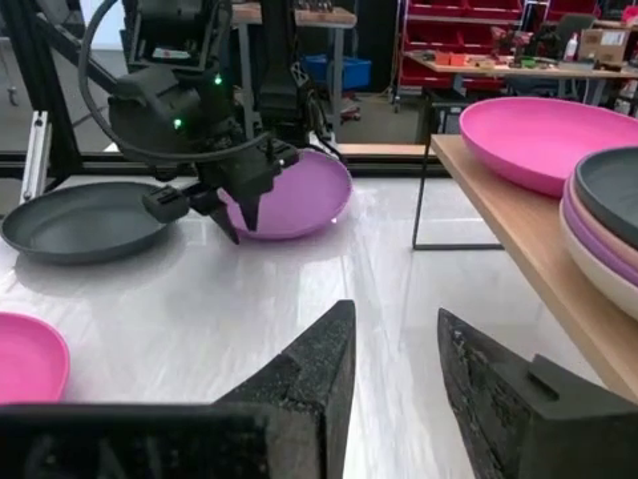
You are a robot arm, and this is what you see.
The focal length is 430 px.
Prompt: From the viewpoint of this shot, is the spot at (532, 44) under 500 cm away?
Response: yes

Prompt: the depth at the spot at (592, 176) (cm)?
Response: about 24.1 cm

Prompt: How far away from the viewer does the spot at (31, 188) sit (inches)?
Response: about 24.8 in

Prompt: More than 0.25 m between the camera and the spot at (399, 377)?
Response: yes

